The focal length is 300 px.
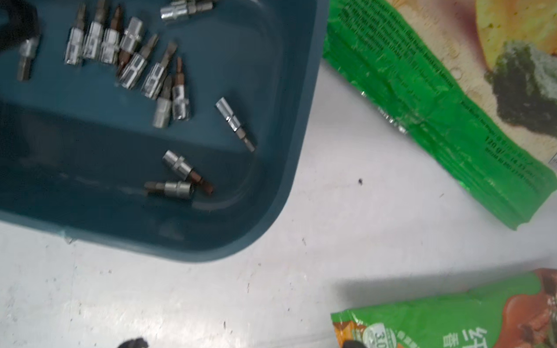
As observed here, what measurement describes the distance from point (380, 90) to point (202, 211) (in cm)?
13.8

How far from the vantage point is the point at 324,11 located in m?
0.139

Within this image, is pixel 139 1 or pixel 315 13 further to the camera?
pixel 139 1

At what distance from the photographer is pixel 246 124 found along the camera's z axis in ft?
0.661

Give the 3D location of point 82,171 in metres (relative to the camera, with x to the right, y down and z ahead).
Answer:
(-0.138, -0.002, 0.193)

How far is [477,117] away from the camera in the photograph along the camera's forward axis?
203mm

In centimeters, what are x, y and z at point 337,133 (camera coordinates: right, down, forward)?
(3.9, -2.5, 20.8)

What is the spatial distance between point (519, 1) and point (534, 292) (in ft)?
0.550

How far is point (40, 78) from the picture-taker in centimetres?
18.8

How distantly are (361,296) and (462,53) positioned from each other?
0.159m

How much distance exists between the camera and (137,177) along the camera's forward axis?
19.7 centimetres

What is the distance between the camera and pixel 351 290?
0.214 metres

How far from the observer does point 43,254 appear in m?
0.195

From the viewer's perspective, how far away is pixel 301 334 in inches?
8.36

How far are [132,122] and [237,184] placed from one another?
83 millimetres

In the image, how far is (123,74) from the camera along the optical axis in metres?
0.186

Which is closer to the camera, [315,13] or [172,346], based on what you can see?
[315,13]

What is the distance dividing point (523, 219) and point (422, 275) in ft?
0.226

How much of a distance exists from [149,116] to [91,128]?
0.135ft

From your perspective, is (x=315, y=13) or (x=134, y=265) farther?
(x=134, y=265)

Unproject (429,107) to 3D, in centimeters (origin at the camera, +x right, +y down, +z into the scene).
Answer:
(9.4, -3.9, 20.2)
